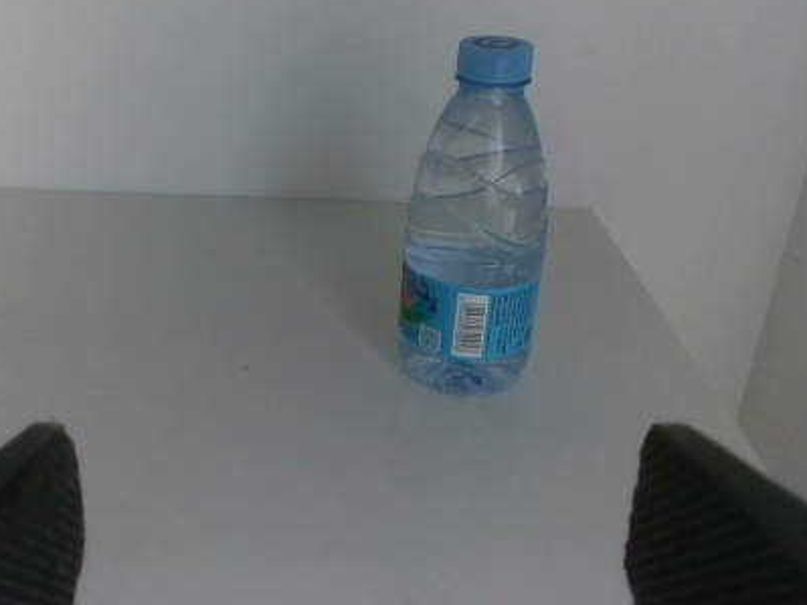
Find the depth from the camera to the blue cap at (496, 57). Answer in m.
It's roughly 0.38 metres from the lens.
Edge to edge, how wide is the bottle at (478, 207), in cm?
My estimate is 6 centimetres.
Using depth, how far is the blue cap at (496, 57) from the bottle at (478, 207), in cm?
Around 7 centimetres.
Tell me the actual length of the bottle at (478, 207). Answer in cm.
around 17 centimetres
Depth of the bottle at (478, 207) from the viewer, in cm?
Roughly 40 centimetres from the viewpoint.
